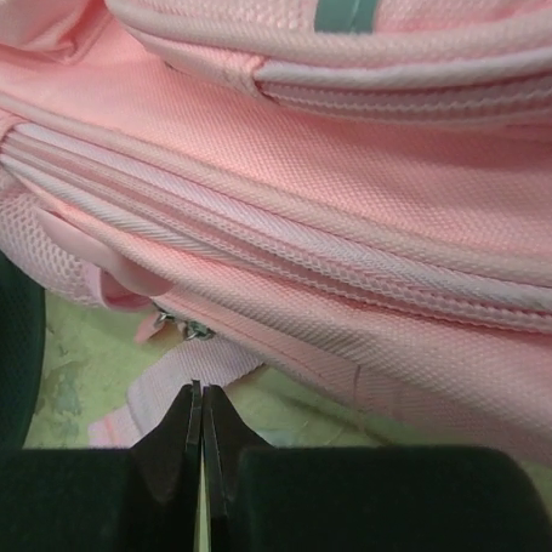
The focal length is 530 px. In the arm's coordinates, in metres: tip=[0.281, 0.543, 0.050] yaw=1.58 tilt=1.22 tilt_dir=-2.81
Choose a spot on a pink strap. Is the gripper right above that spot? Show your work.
Pink strap: at (214, 360)
Going straight down, the gripper lands at: (266, 405)
Offset right in the image ≈ -0.020 m
Offset up in the image ≈ 0.016 m
Image right, in the arm's axes = (cos(yaw), sin(yaw)) = (cos(1.58), sin(1.58)) = (-0.009, 1.000)
Image up, in the arm's axes = (-sin(yaw), cos(yaw)) = (-1.000, -0.009)
Move = offset right × image right + offset up × image up = -0.020 × (-0.009, 1.000) + 0.016 × (-1.000, -0.009) = (-0.016, -0.020) m
Target = tip + move = (0.281, 0.543) + (-0.016, -0.020) = (0.265, 0.523) m
Distance to move = √((-0.016)² + (-0.020)²) = 0.026 m
Lined up (within 0.02 m)? 0.026 ≥ 0.02, so no
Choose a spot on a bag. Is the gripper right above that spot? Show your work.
Bag: at (374, 163)
Going straight down, the gripper lands at: (266, 405)
Offset right in the image ≈ 0.073 m
Offset up in the image ≈ 0.024 m
Image right, in the arm's axes = (cos(yaw), sin(yaw)) = (cos(1.58), sin(1.58)) = (-0.009, 1.000)
Image up, in the arm's axes = (-sin(yaw), cos(yaw)) = (-1.000, -0.009)
Move = offset right × image right + offset up × image up = 0.073 × (-0.009, 1.000) + 0.024 × (-1.000, -0.009) = (-0.025, 0.073) m
Target = tip + move = (0.281, 0.543) + (-0.025, 0.073) = (0.256, 0.616) m
Distance to move = √((-0.025)² + 0.073²) = 0.077 m
Lined up (within 0.02 m)? 0.077 ≥ 0.02, so no
